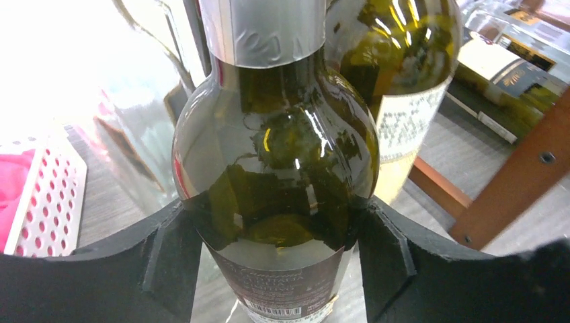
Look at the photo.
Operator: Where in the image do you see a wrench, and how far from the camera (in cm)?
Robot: No wrench in view
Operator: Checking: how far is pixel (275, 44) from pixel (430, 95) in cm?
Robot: 9.9
